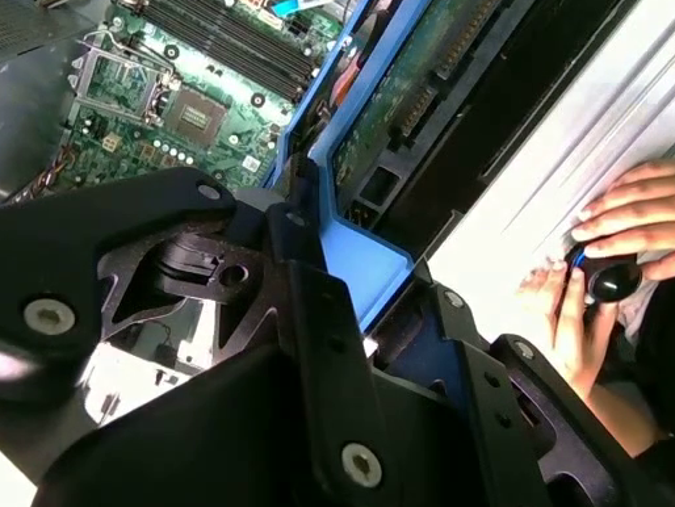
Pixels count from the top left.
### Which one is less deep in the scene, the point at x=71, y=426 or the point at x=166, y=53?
The point at x=71, y=426

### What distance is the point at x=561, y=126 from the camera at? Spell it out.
Forty-five centimetres

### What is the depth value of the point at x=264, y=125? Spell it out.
Forty-two centimetres

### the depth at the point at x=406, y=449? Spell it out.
Eight centimetres

